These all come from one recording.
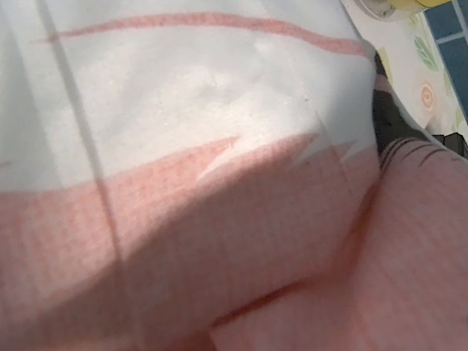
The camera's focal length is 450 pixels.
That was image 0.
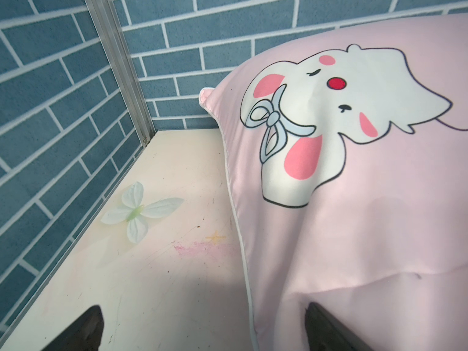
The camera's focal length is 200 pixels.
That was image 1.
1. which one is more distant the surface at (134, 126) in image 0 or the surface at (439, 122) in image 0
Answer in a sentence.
The surface at (439, 122) in image 0 is further away.
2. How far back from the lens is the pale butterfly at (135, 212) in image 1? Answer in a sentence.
It's 28.7 cm away.
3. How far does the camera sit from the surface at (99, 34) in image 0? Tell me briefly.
8.7 cm, roughly.
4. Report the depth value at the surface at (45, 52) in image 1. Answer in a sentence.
That's 26.9 cm.
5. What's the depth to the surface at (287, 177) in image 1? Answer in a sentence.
I'd say 15.0 cm.
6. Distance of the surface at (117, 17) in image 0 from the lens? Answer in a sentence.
That's 8.8 cm.
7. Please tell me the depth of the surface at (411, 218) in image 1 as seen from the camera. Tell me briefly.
Roughly 10.1 cm from the viewpoint.
